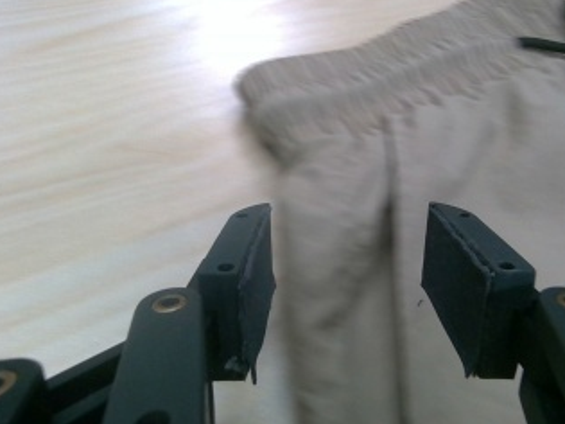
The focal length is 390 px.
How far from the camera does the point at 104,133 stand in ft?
0.524

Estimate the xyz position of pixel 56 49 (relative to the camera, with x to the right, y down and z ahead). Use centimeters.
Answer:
(-10.1, -7.3, 18.1)

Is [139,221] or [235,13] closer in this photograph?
[139,221]

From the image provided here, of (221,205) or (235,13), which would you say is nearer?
(221,205)

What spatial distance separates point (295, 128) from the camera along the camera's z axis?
155 mm

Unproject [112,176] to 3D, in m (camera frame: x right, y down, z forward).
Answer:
(-0.063, -0.013, 0.149)

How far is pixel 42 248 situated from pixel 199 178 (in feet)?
0.186

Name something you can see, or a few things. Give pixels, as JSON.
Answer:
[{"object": "gathered ribbed waistband", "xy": [399, 70]}]

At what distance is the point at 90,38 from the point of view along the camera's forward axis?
0.614 ft

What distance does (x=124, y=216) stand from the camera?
14.2cm

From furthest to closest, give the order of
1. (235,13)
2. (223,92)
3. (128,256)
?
(235,13)
(223,92)
(128,256)

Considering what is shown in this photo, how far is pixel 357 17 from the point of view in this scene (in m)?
0.223

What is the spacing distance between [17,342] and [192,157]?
0.271 feet

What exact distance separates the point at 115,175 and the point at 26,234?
0.113 feet

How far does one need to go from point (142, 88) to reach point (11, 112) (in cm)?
5.0

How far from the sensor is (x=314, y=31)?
211 millimetres

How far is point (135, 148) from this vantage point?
0.157 meters

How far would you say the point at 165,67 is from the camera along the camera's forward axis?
18.3cm
